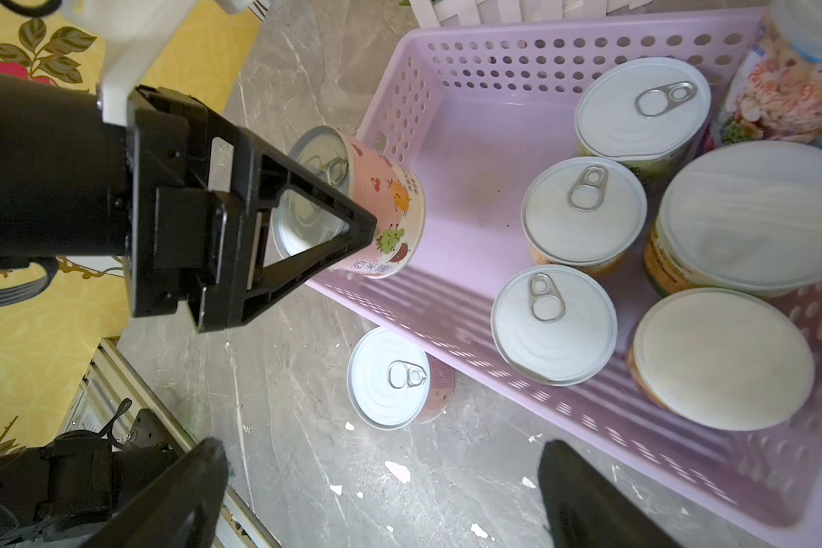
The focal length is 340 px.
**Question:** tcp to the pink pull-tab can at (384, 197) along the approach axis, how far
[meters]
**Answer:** 0.122 m more.

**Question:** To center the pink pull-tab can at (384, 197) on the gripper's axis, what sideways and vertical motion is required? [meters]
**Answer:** You'd move 0.003 m to the right and 0.035 m up.

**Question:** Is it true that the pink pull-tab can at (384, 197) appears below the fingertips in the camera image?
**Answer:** No.

